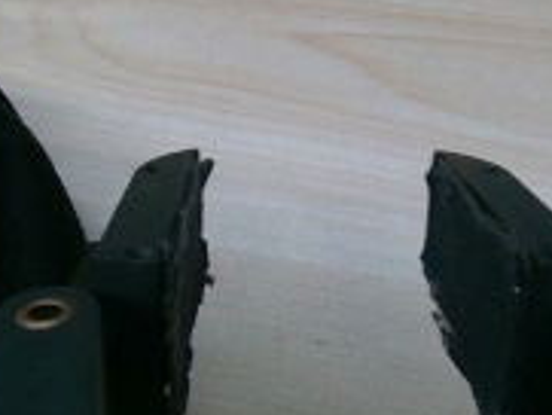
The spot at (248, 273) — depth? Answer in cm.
It's 16.9 cm away.
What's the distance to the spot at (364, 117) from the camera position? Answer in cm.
I'd say 18.6 cm.
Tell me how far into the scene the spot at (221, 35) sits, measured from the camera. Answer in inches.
Maybe 7.9 in.
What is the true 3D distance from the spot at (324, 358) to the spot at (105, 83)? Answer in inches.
Roughly 4.0 in in a straight line.
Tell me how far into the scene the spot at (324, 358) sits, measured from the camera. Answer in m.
That's 0.159 m.
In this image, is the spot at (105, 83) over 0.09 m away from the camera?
yep
